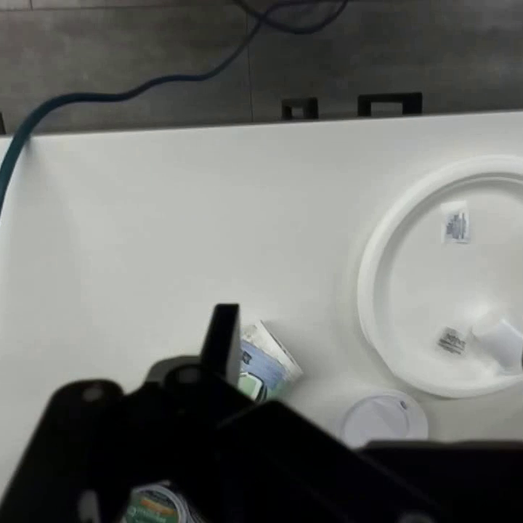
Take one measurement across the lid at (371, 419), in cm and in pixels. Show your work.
True size ≈ 8.0 cm
Edge pixels: (341, 423), (426, 414)
Apparent size = sqrt((426 - 341)^2 + (423 - 414)^2) = 85 px
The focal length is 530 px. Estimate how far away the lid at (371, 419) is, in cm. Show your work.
Distance = focal length * true size / apparent size = 530 * 8.0 / 85 = 49.9 cm
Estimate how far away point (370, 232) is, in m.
0.467
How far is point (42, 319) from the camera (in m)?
0.453
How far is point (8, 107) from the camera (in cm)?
118.2
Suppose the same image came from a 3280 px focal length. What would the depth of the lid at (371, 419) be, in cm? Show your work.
Distance = focal length * true size / apparent size = 3280 * 8.0 / 85 = 308.7 cm
